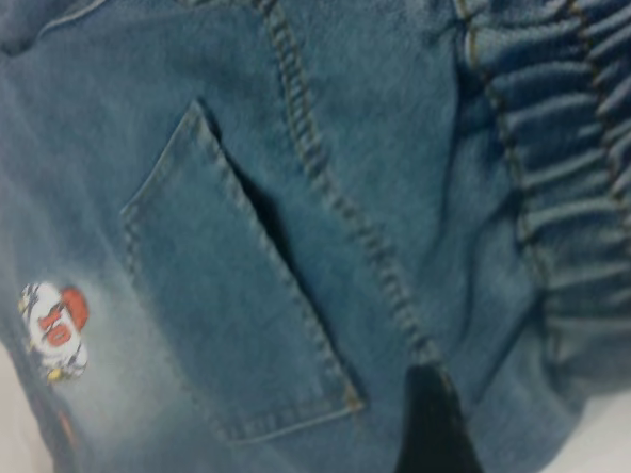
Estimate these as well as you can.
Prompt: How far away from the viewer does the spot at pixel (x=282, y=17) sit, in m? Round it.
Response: 0.20 m.

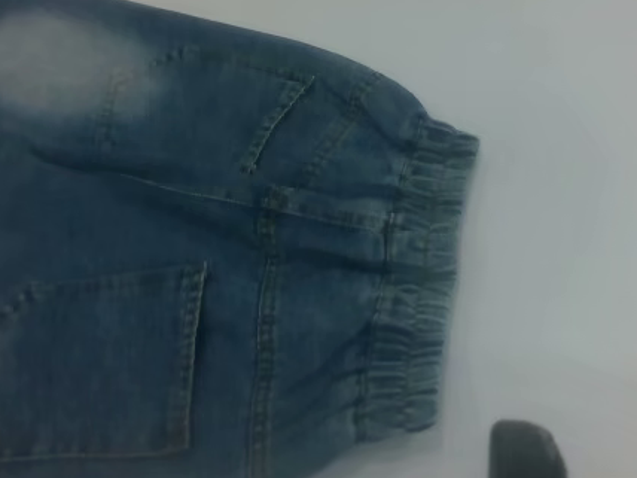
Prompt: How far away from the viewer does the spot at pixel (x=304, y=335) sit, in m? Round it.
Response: 0.49 m.

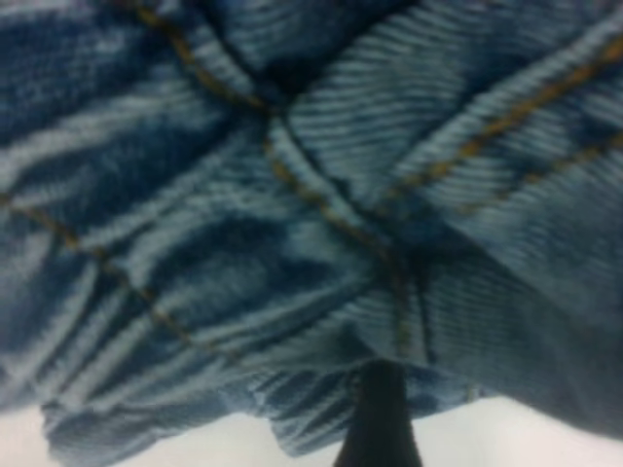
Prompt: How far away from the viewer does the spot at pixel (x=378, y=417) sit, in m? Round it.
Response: 0.10 m.

